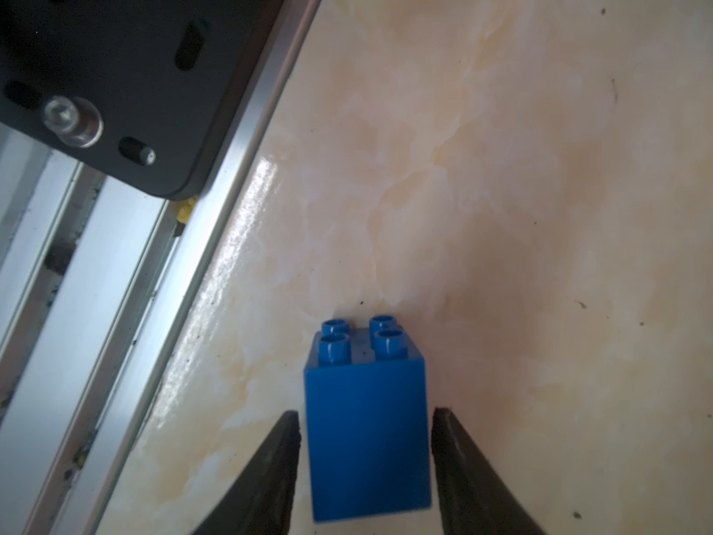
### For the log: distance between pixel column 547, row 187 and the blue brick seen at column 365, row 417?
0.100 m

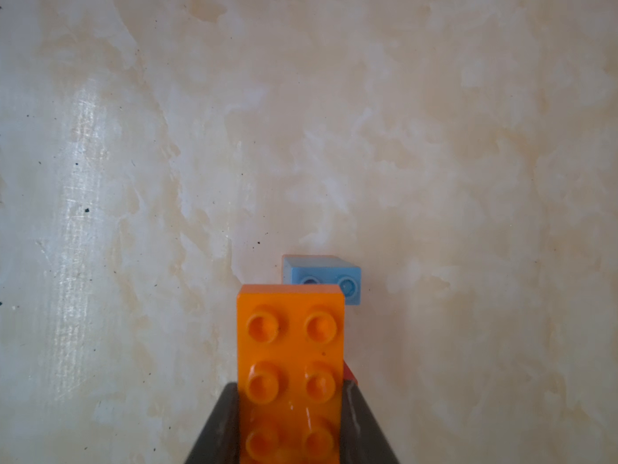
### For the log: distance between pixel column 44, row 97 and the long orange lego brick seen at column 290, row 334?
0.182 m

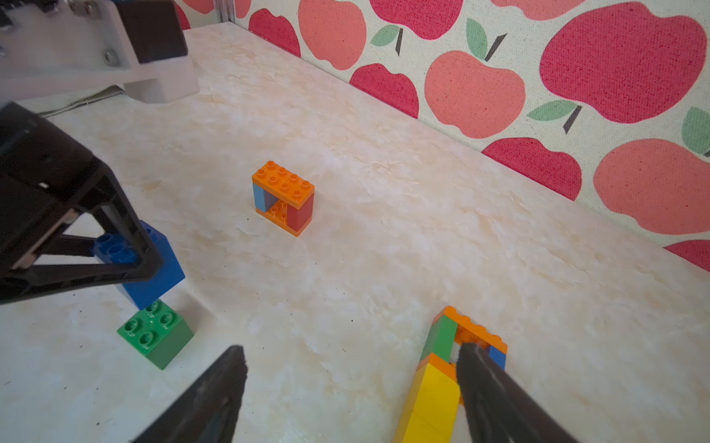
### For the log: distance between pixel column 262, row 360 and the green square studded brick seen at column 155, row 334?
0.088 m

